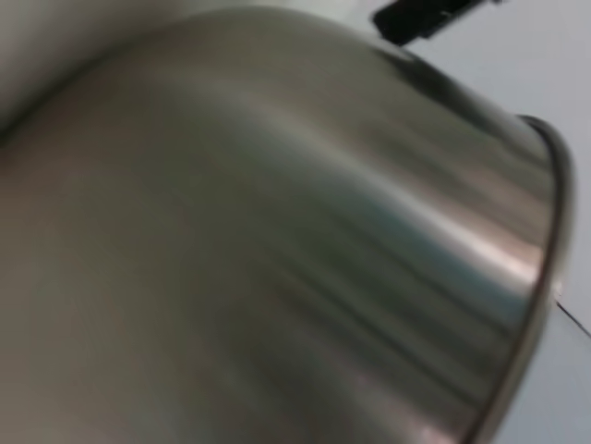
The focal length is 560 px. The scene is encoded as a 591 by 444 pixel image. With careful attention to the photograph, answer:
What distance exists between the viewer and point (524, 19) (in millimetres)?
669

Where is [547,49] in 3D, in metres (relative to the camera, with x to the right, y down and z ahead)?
(0.293, -0.207, 0.675)

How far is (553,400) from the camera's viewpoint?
2.333 feet

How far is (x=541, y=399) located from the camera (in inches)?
27.65

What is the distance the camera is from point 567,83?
0.69 metres

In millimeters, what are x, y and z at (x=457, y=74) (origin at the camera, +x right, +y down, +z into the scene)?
(204, -195, 739)

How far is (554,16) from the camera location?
652mm

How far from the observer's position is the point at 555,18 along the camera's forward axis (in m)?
0.65

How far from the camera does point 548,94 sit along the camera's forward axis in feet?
2.30

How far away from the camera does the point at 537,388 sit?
2.329ft

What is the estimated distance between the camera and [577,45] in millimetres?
657
